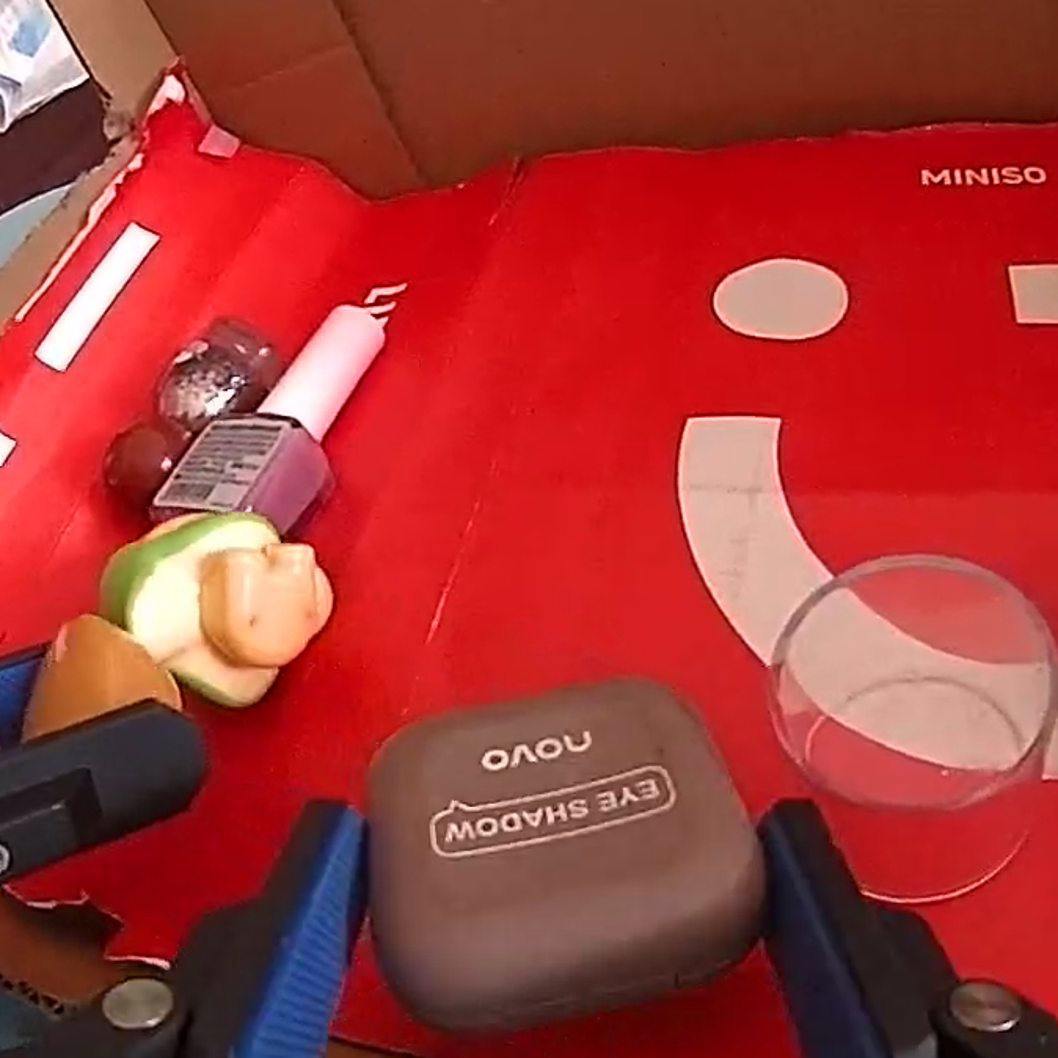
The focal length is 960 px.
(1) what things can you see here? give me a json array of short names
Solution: ["brown eye shadow case", "clear round container", "pink nail polish bottle", "dark shiny round objects", "green and cream object with a peach-coloured piece", "orange-brown object", "red printed cardboard"]
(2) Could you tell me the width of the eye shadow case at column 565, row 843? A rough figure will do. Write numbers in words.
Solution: Forty-seven millimetres
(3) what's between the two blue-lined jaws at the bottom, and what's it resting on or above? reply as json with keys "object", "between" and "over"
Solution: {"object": "brown eye shadow case", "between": "blue-lined gripper jaws", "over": "red cardboard"}
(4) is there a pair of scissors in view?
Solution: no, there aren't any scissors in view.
